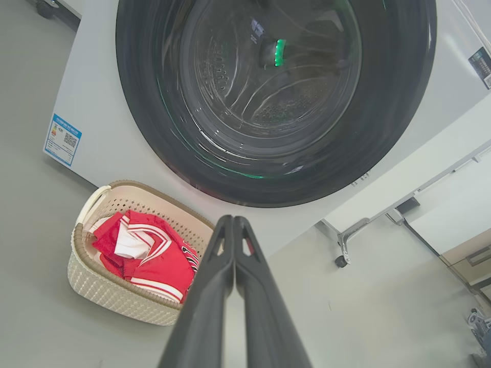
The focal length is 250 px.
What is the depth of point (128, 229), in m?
0.497
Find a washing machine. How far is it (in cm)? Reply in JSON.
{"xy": [250, 104], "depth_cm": 48.3}
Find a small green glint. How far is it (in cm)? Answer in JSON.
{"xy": [280, 45], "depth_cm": 42.7}
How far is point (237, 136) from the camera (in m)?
0.504
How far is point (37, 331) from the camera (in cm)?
36.1
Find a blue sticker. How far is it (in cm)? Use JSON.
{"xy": [64, 136], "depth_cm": 53.7}
